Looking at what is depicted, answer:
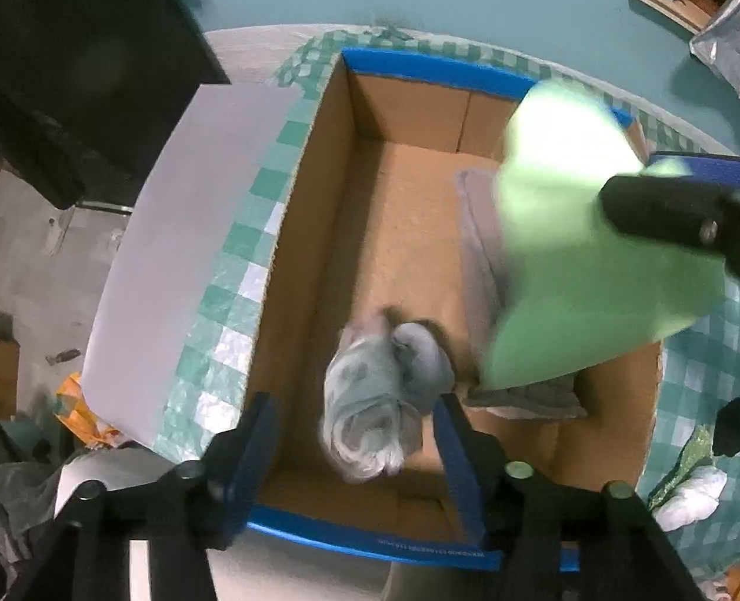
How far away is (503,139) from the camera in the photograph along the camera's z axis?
26.6 centimetres

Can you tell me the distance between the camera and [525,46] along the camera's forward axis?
2.039 feet

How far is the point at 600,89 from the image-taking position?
2.099 ft

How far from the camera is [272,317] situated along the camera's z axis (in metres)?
0.188

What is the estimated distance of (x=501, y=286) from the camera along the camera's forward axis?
246 mm

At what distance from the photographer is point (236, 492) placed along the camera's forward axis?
0.246ft

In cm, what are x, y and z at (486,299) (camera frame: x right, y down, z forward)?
(8.2, -0.1, 24.6)

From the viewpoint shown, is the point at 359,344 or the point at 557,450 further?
the point at 557,450

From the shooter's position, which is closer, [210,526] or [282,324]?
[210,526]

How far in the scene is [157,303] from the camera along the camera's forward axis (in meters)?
0.292

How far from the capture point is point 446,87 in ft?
0.736

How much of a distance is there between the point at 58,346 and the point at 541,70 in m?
1.844

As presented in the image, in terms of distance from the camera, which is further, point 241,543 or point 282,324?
point 241,543

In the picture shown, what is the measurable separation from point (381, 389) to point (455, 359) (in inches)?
3.59

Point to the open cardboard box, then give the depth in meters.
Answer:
(395, 240), 0.291 meters

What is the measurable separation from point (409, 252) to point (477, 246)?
0.189 feet

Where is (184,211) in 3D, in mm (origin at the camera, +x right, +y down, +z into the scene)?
(-178, -86, 307)

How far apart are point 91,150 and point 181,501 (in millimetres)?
806
